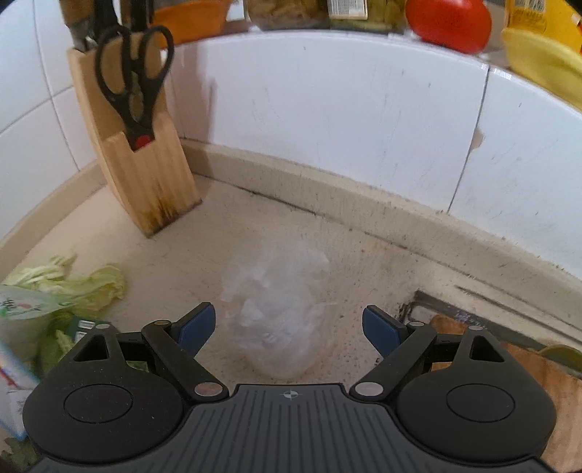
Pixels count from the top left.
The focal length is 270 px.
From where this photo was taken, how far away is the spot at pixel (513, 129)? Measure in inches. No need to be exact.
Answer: 5
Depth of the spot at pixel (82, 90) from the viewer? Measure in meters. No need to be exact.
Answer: 0.14
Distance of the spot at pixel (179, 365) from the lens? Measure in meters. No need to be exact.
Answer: 0.06
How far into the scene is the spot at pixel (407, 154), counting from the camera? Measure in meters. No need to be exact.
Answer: 0.19
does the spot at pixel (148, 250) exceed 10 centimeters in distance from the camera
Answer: yes
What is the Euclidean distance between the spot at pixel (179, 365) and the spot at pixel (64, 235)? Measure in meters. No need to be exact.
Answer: 0.34
